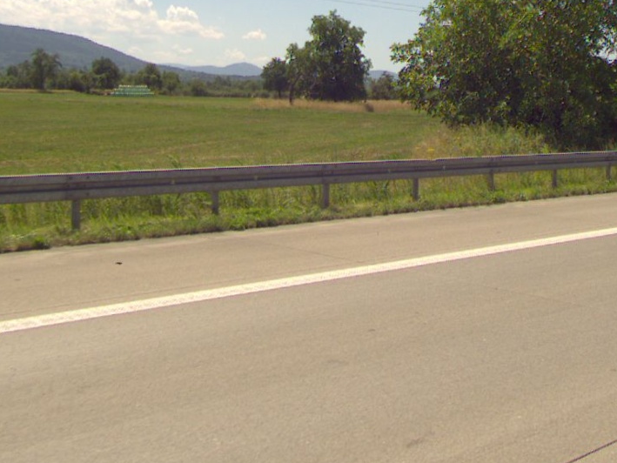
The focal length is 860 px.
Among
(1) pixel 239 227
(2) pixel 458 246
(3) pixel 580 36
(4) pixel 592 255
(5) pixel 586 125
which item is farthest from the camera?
(3) pixel 580 36

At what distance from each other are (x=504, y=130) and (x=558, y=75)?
112 inches

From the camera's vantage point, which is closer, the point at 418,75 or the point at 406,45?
the point at 418,75

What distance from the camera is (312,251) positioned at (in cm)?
929

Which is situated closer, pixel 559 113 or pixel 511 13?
pixel 559 113

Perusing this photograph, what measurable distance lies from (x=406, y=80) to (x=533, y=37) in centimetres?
599

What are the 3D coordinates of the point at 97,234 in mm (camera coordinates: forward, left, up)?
(10019, 2399, -19)

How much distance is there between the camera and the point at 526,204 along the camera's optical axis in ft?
45.9

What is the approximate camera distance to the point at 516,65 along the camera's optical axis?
125ft

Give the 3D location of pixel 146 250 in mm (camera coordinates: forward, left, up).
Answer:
(9273, 1704, -181)

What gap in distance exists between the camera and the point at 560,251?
9.28 meters

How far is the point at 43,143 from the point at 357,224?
105 feet

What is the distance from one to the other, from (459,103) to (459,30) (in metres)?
2.95

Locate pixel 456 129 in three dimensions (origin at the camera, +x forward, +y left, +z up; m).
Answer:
(32.20, -5.60, 3.69)

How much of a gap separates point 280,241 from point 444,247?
6.10 feet

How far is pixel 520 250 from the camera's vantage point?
30.7 ft

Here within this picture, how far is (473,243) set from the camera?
32.5 feet

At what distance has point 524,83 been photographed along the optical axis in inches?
1352

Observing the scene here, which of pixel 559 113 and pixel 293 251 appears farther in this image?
pixel 559 113

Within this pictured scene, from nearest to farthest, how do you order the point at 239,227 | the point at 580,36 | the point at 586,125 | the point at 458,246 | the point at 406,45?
1. the point at 458,246
2. the point at 239,227
3. the point at 586,125
4. the point at 580,36
5. the point at 406,45

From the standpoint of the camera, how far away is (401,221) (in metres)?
11.7

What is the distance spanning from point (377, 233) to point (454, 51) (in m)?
26.3

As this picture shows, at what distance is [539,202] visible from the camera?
46.9 feet
